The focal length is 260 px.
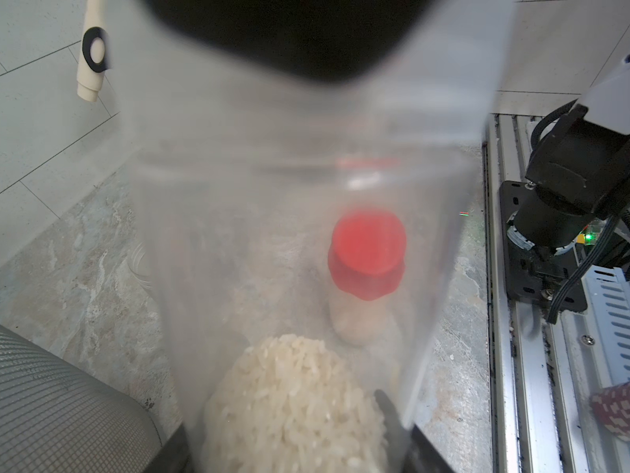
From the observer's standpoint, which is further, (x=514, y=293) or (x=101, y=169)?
(x=101, y=169)

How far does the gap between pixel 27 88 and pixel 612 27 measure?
3.107 ft

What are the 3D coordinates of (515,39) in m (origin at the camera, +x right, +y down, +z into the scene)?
(0.348, -0.321, 0.499)

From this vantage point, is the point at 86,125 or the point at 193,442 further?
the point at 86,125

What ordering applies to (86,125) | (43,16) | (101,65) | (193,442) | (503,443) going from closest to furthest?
(193,442) → (503,443) → (101,65) → (43,16) → (86,125)

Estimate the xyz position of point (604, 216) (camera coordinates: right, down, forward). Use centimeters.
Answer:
(28.1, -1.8, 27.7)

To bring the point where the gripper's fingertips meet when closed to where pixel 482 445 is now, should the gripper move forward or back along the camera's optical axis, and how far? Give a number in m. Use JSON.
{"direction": "forward", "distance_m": 0.143}

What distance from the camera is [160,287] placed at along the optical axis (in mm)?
336

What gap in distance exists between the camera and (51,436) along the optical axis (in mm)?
120

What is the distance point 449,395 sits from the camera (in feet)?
0.852

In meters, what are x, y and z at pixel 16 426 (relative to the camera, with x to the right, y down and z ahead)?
(-0.134, 0.079, 0.106)

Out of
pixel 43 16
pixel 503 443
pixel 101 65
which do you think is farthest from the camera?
pixel 43 16

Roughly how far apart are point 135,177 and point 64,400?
410 mm

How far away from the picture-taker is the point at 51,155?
18.45 inches

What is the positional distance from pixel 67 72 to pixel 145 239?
36.0 cm

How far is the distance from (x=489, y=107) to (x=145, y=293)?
2.304ft

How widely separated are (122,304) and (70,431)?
0.239 m

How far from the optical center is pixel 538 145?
300mm

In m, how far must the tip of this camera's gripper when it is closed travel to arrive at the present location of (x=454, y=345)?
0.257

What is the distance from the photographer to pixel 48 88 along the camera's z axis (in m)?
0.449

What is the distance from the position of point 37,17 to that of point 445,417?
78.6cm

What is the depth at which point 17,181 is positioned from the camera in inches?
16.98

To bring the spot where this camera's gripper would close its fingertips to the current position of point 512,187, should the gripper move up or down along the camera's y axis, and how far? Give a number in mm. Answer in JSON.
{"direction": "up", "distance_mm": 122}

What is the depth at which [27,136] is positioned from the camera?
1.425ft

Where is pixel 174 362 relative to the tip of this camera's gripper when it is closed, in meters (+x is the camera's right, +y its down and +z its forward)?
(-0.153, 0.079, 0.190)

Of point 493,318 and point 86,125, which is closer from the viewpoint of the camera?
point 493,318

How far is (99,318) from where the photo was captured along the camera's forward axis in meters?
0.323
